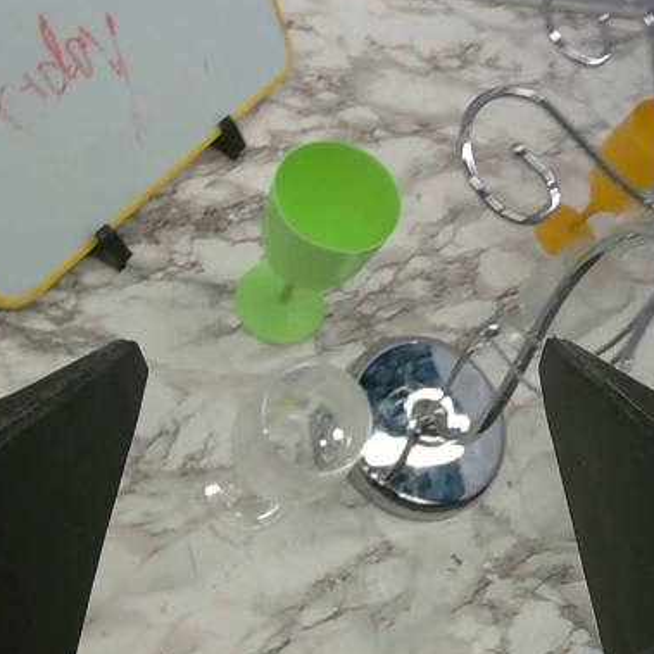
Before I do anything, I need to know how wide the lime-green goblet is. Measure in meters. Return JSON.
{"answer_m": 0.069}
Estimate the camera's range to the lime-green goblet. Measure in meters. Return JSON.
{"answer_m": 0.464}
